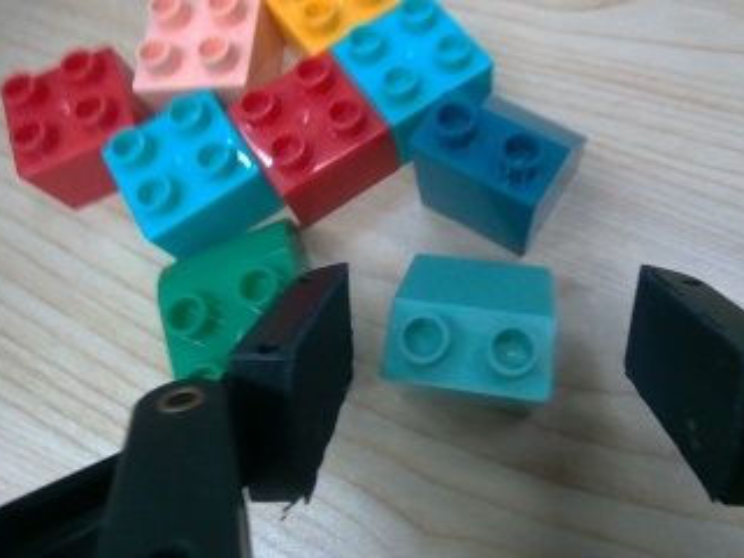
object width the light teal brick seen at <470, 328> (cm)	3
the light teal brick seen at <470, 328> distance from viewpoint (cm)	10
